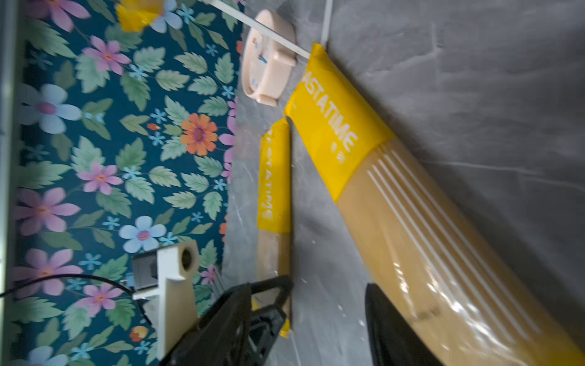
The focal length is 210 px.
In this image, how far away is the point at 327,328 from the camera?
0.729 feet

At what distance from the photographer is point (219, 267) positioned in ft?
1.943

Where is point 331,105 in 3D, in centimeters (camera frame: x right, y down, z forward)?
(2.5, -6.4, 19.6)

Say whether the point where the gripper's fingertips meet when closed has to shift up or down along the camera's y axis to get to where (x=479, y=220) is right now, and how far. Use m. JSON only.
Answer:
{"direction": "up", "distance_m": 0.025}

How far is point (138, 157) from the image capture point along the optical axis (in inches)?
19.26

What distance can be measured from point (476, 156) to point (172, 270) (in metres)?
0.251

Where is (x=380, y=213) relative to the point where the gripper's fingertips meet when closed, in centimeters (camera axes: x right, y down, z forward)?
(5.5, -2.6, 5.4)

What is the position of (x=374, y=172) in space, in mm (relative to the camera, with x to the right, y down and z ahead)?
(51, -3, 153)

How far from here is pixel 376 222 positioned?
0.152 metres

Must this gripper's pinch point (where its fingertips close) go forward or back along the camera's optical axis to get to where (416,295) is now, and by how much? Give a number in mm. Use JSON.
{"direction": "forward", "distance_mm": 33}

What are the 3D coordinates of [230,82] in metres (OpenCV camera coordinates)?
(-0.217, -0.256, 0.590)

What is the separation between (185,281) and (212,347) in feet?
0.536

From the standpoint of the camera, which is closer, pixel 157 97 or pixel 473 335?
pixel 473 335

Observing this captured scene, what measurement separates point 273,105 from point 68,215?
0.495 meters

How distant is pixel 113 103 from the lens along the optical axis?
1.487 ft

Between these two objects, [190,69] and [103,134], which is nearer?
[103,134]

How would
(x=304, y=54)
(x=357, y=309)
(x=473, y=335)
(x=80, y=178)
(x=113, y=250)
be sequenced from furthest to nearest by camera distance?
(x=113, y=250), (x=80, y=178), (x=304, y=54), (x=357, y=309), (x=473, y=335)

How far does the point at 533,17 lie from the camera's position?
111 mm

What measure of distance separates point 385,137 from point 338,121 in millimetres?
46

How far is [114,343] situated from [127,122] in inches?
19.72

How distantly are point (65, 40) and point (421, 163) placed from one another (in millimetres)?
659

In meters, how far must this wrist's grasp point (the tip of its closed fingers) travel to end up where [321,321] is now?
0.171

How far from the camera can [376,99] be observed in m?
0.190

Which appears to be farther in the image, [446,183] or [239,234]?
[239,234]

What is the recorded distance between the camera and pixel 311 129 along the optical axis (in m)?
0.227

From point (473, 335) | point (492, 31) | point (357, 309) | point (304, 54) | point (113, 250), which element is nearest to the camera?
point (473, 335)

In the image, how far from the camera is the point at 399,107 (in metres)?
0.170
